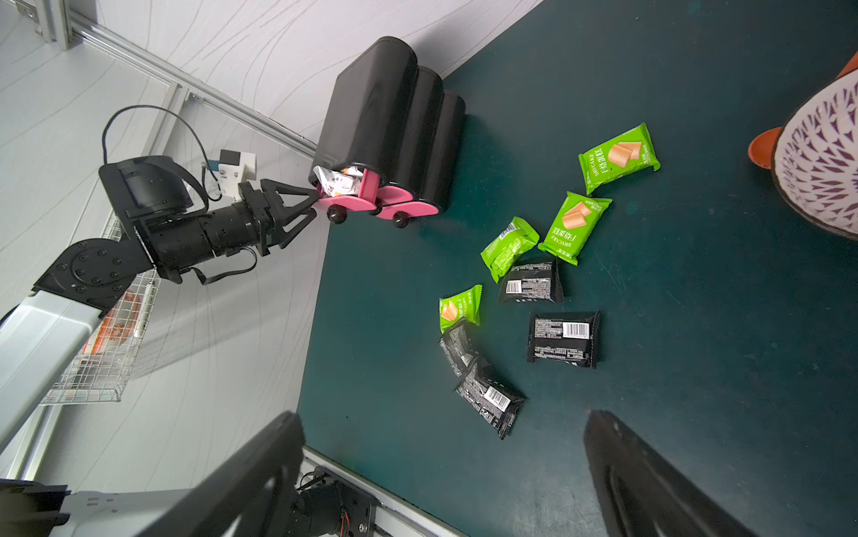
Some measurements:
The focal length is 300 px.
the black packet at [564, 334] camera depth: 0.324 metres.
